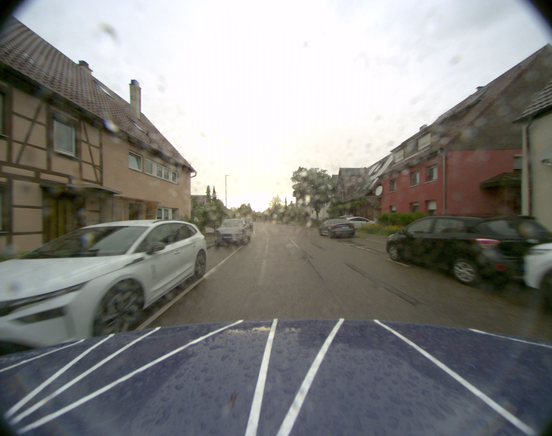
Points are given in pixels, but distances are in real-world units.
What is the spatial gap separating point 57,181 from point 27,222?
165 cm

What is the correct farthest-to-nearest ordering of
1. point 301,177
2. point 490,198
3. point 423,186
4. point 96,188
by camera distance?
point 301,177 > point 423,186 > point 490,198 > point 96,188

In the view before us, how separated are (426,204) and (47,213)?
19.8m

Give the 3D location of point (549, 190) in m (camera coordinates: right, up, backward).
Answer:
(10.21, 1.00, -7.31)

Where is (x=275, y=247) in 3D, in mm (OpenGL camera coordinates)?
(-25, -1747, -11337)

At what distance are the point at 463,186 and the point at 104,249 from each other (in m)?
16.9

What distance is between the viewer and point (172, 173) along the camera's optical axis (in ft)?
46.3

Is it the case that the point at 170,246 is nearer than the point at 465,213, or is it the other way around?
the point at 170,246

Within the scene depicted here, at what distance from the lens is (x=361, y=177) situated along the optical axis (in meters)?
32.6

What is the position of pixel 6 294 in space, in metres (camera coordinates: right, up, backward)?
(-2.81, -0.80, -2.04)

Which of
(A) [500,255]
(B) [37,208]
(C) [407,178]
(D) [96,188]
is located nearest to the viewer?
(A) [500,255]

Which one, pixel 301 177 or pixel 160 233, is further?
pixel 301 177

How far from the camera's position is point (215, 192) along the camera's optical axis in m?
74.3

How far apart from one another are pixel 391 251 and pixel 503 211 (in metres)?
11.1

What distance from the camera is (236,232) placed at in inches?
457

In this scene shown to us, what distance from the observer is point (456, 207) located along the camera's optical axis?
463 inches

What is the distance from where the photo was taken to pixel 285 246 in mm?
12013

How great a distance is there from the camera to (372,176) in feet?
92.2

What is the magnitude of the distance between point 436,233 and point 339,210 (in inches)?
1277

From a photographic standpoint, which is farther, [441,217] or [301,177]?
[301,177]

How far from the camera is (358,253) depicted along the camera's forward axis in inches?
350

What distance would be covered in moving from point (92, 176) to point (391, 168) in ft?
71.8

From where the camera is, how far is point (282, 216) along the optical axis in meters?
65.0
